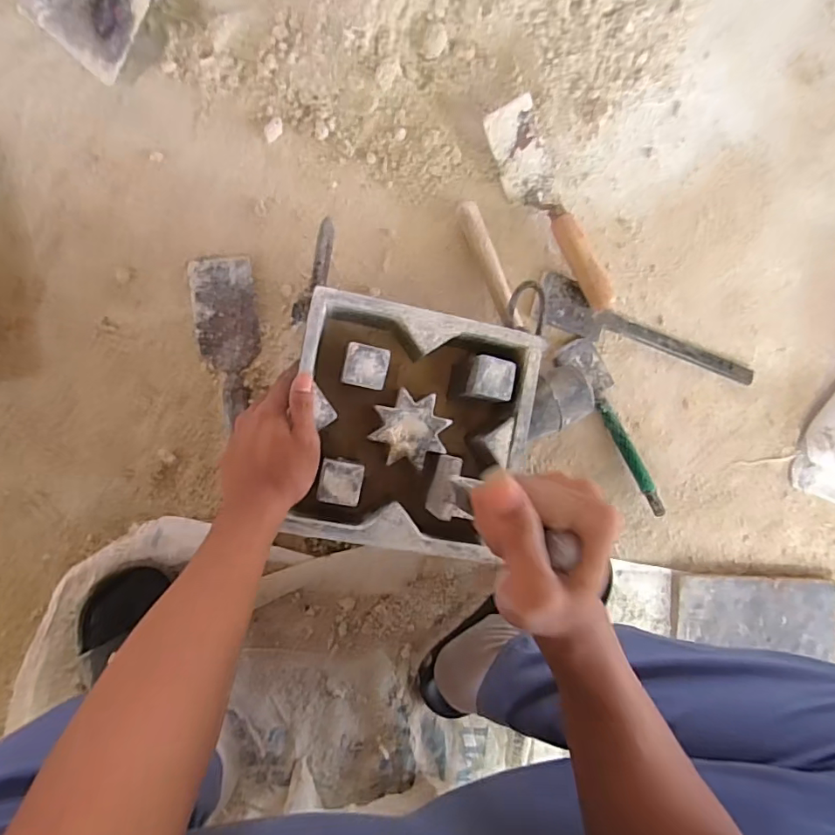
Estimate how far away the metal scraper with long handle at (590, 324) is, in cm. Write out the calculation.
Endpoints: (541, 281), (750, 384)
True size ~ 30.3 cm
Size in pixels = sqrt((750 - 541)**2 + (384 - 281)**2) = 233 px
Focal length ~ 510 px
Depth = focal length * true size / size in pixels = 510 * 30.3 / 233 = 66.3 cm
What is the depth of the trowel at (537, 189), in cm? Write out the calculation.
Endpoints: (508, 101), (596, 312)
True size ~ 28.1 cm
Size in pixels = sqrt((596 - 508)**2 + (312 - 101)**2) = 229 px
Depth = focal length * true size / size in pixels = 510 * 28.1 / 229 = 62.6 cm
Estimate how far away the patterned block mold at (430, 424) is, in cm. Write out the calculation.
Endpoints: (430, 310), (386, 549)
True size ~ 24.6 cm
Size in pixels = sqrt((430 - 386)**2 + (549 - 310)**2) = 243 px
Depth = focal length * true size / size in pixels = 510 * 24.6 / 243 = 51.6 cm
